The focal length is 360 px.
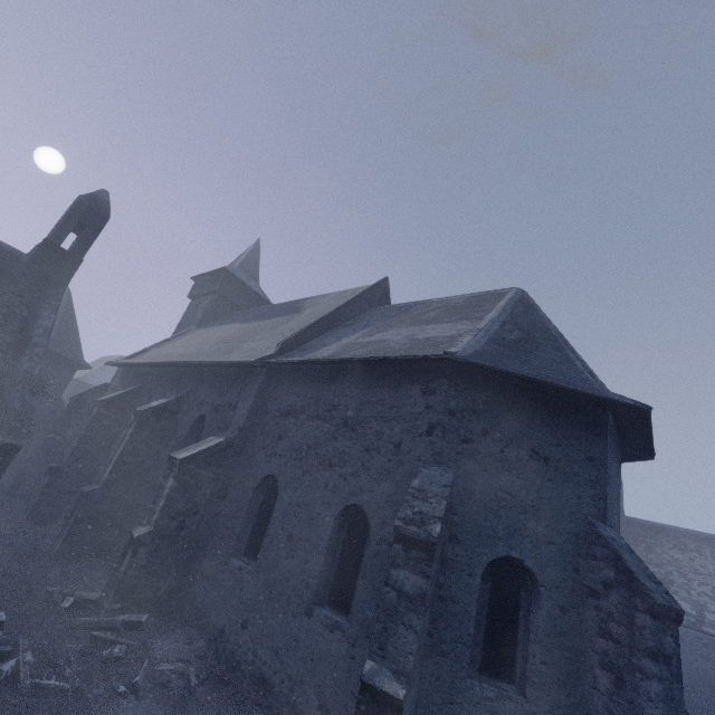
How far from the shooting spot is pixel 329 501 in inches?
308

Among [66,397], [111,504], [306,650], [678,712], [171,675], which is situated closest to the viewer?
[678,712]

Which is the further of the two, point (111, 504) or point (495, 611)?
point (111, 504)

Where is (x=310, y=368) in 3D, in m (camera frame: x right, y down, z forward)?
(-1.37, 0.31, 10.30)

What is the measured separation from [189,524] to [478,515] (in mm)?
7214

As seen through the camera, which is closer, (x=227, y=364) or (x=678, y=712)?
(x=678, y=712)

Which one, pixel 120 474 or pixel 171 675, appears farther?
pixel 120 474

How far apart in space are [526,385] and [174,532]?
9.04m

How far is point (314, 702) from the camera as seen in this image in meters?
6.11

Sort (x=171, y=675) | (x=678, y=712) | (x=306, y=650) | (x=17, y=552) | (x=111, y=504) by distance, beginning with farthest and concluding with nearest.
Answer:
(x=111, y=504) → (x=17, y=552) → (x=171, y=675) → (x=306, y=650) → (x=678, y=712)

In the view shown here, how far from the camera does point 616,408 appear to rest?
7.29m

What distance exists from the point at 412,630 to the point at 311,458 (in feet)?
14.5

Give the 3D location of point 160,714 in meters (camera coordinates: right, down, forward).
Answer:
(-3.17, 5.73, 5.74)

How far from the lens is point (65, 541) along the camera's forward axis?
1064cm

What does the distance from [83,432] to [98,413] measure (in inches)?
34.8

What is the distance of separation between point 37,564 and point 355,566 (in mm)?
9042

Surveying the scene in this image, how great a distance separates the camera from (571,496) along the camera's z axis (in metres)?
6.71

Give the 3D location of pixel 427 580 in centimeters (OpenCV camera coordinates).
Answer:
(101, 322, 516)

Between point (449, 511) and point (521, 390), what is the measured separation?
9.41ft

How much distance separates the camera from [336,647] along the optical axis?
6309mm

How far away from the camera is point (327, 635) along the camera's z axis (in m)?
6.50

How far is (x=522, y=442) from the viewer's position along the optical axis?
7031 millimetres

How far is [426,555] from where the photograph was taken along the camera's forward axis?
532cm
